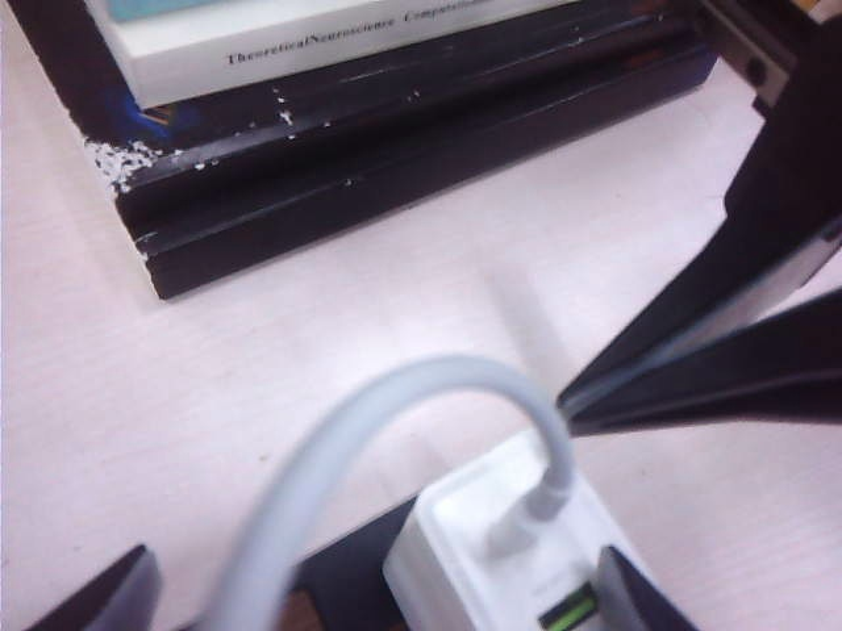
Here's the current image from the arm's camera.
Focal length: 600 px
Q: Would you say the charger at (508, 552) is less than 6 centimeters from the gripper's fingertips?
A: yes
